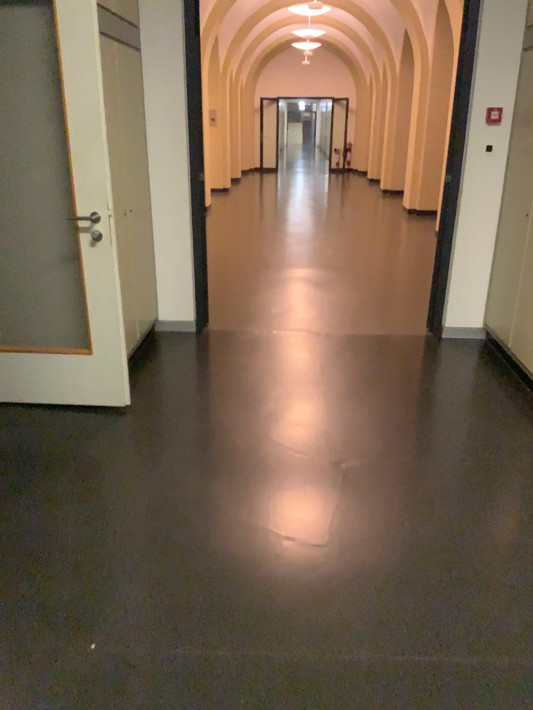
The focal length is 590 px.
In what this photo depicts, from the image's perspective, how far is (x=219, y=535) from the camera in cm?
218

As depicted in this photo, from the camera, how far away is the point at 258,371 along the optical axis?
3.62m

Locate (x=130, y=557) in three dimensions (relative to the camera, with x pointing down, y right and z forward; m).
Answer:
(0.73, -0.47, 2.06)

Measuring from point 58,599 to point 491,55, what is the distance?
3.73 meters

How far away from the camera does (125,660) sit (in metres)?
1.67

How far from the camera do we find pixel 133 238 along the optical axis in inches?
156

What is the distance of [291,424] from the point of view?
9.80 ft

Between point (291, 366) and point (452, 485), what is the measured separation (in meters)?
1.44

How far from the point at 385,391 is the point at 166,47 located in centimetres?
265

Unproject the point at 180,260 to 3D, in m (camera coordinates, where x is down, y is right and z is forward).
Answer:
(-0.61, -0.60, 4.17)

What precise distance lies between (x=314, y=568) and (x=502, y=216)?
9.34 ft

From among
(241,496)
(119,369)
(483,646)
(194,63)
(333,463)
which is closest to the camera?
(483,646)

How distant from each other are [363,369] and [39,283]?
1.93 meters

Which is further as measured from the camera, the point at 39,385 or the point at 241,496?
the point at 39,385

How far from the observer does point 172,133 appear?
157 inches

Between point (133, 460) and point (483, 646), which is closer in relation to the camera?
point (483, 646)

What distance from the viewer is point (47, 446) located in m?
2.76

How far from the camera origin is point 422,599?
1891mm

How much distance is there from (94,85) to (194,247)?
66.1 inches

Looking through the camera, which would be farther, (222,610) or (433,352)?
(433,352)

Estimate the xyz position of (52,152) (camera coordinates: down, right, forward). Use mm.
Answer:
(-924, -1008, 2814)

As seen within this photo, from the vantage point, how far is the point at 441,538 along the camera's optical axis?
2.17m

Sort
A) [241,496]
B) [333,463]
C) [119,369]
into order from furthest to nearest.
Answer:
[119,369] → [333,463] → [241,496]
